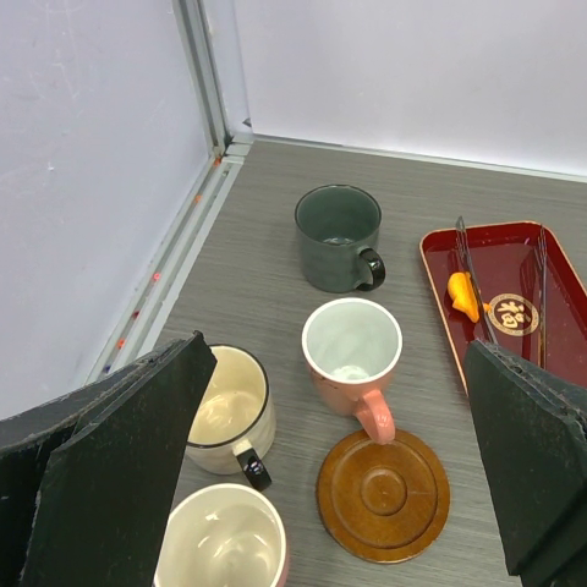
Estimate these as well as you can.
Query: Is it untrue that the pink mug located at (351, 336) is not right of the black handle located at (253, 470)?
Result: yes
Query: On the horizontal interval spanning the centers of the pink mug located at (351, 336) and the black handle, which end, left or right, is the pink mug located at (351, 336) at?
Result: right
